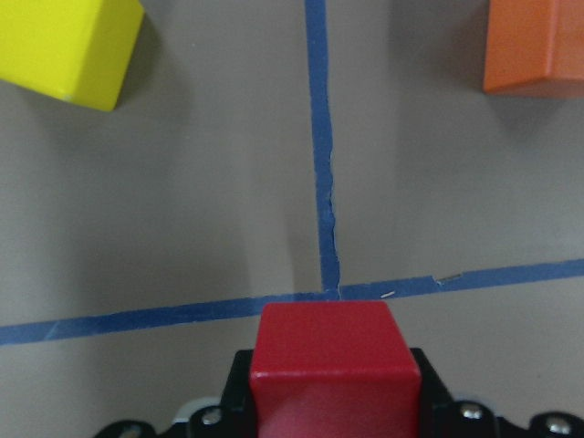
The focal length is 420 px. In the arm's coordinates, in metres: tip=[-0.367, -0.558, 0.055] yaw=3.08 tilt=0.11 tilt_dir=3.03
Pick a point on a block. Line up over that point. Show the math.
Block: at (332, 357)
Where the gripper would land: (327, 372)
Error right in the picture: about -0.002 m
Error up in the picture: about 0.017 m
Picture right, in the arm's axes = (cos(yaw), sin(yaw)) = (cos(3.08), sin(3.08)) = (-0.998, 0.062)
Picture up, in the arm's axes = (-sin(yaw), cos(yaw)) = (-0.062, -0.998)
Move = error right * picture right + error up * picture up = -0.002 * (-0.998, 0.062) + 0.017 * (-0.062, -0.998) = (0.001, -0.017) m
Goal = tip + move = (-0.367, -0.558) + (0.001, -0.017) = (-0.366, -0.575) m
Distance to move = sqrt(0.001^2 + (-0.017)^2) = 0.017 m
Lined up before moving (within 0.02 m)? 0.017 < 0.02, so yes
